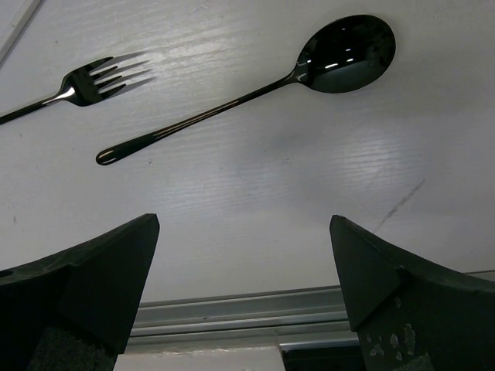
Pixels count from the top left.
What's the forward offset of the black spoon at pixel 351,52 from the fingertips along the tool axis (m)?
0.075
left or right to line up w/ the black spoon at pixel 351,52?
right
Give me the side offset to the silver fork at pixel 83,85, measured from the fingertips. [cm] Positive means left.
10.9
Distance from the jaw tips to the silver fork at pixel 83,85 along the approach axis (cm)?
9.7
